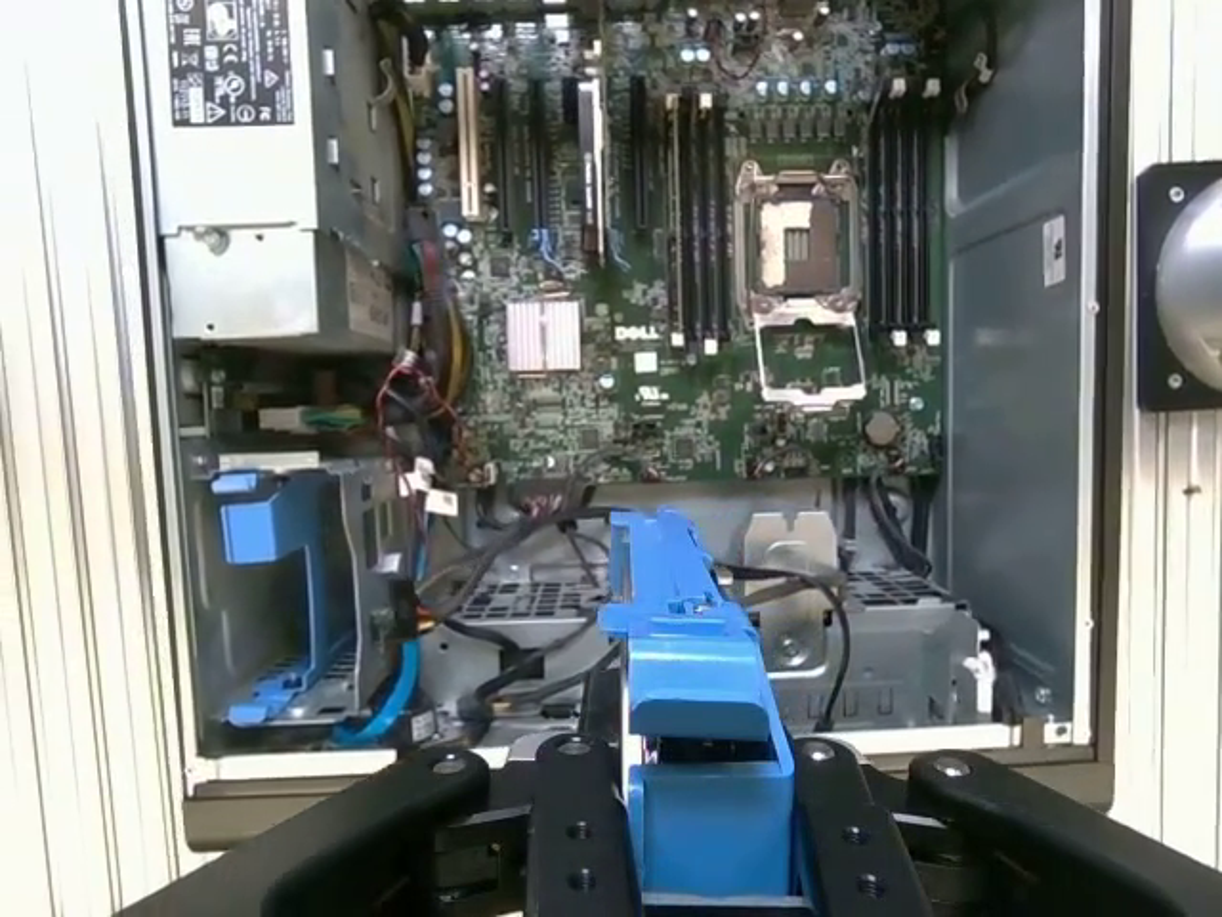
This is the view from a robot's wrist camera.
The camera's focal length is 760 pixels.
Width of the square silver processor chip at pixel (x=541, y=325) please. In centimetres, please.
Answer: To grasp the square silver processor chip at pixel (x=541, y=325), the gripper must open about 4.5 centimetres.
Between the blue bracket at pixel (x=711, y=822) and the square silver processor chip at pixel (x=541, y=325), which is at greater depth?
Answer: As for the blue bracket at pixel (x=711, y=822) and the square silver processor chip at pixel (x=541, y=325), the farther away is the square silver processor chip.
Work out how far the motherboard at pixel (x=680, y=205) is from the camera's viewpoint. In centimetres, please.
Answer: The distance between the lens and the motherboard at pixel (x=680, y=205) is 46.7 centimetres.
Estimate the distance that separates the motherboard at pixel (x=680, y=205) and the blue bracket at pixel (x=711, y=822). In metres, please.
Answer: The motherboard at pixel (x=680, y=205) and the blue bracket at pixel (x=711, y=822) sit about 0.422 metres from each other.
